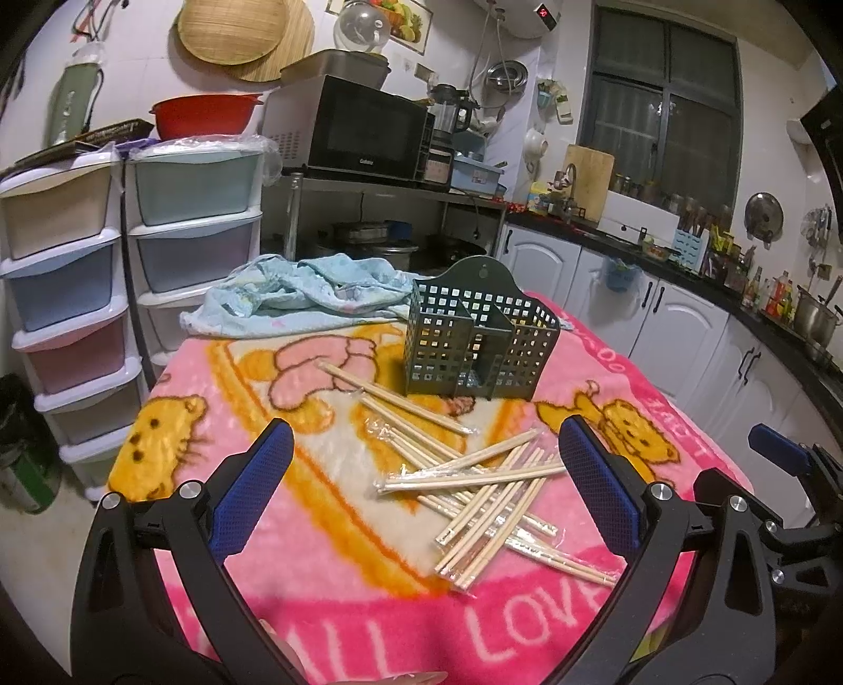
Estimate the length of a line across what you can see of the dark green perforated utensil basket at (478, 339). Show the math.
True size ≈ 17.6 cm
Edge pixels: (478, 396), (488, 257)
Size in the image = √((488 − 478)² + (396 − 257)²) = 139 px
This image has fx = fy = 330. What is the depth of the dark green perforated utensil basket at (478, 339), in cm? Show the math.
Distance = focal length × true size ÷ size in the image = 330 × 17.6 ÷ 139 = 41.8 cm
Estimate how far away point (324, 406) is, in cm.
33.8
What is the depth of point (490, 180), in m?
1.433
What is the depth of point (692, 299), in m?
1.081
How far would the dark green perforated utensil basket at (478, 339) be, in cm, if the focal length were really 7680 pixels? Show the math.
Distance = focal length × true size ÷ size in the image = 7680 × 17.6 ÷ 139 = 972.4 cm
